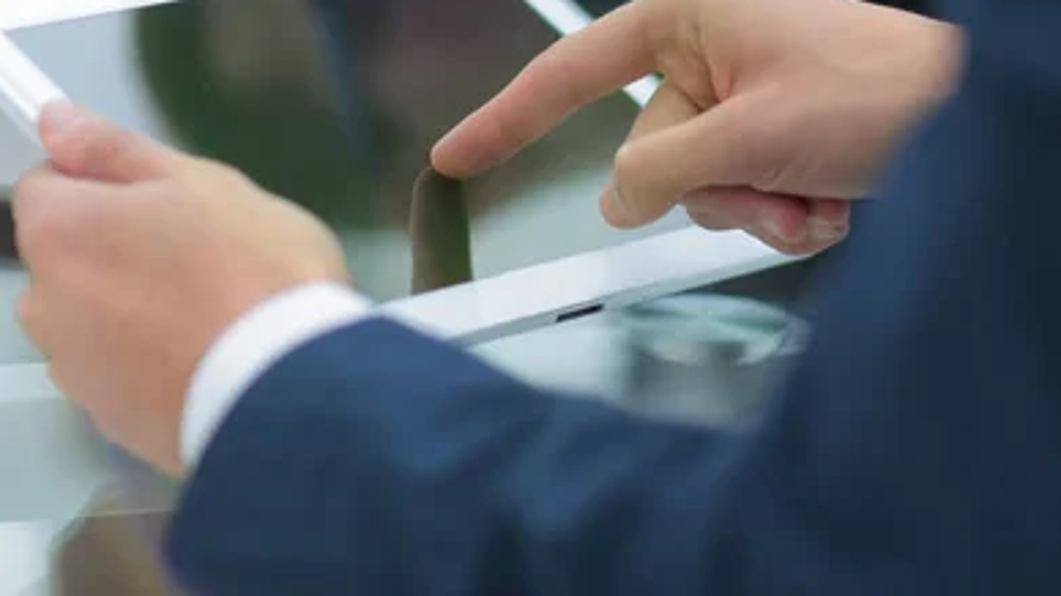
The distance between the camera and the tablet at (356, 107) comes out to 97.8 centimetres.
The estimated distance from the tablet at (356, 107) to the white shirt cuff at (258, 354) is 22.3 centimetres.
The photo places the white shirt cuff at (258, 354) at a depth of 76.7 centimetres.
